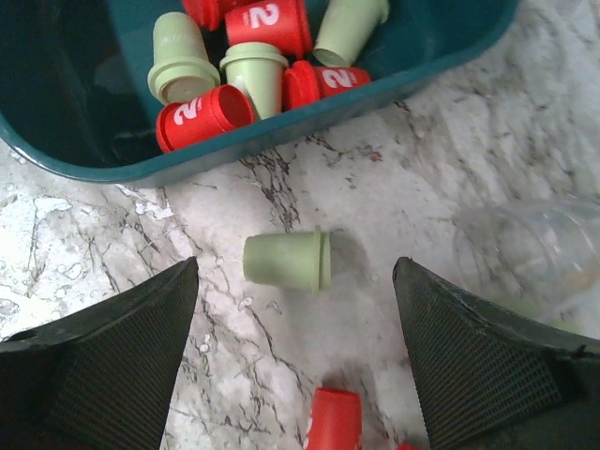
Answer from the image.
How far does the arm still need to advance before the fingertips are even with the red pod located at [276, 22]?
approx. 5 inches
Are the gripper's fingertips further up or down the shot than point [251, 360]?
up
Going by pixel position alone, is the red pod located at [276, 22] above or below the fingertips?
above
